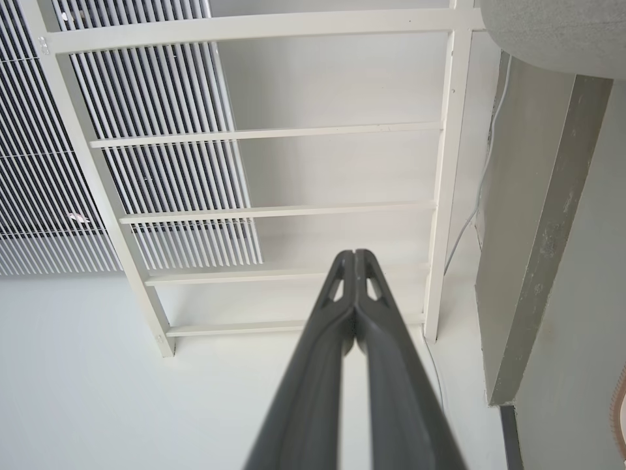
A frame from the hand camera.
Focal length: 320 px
Distance of the surface at column 516, row 262 from the lens, in inches? No need to be exact.

29 inches.

Distance of the surface at column 168, row 193 from the lens, in inches? No need to be exact.

35 inches.

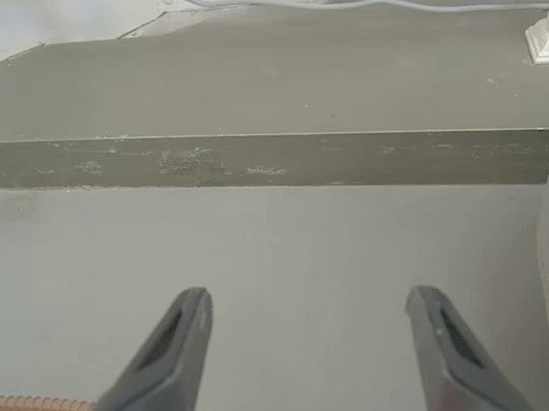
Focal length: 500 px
Distance of the surface at column 244, row 156 from the lens, in inches? No need to be exact.

23 inches.

Distance of the surface at column 441, row 140 from the lens, in inches? No need to be exact.

20 inches.

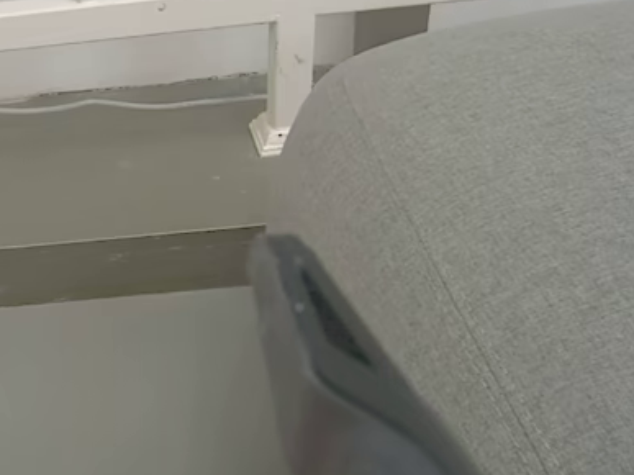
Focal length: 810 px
Distance of the surface at column 479, row 274 from the lens, in inches? No need to be exact.

13 inches.

Distance of the surface at column 523, row 226 from the lens, in inches? No need to be exact.

14 inches.

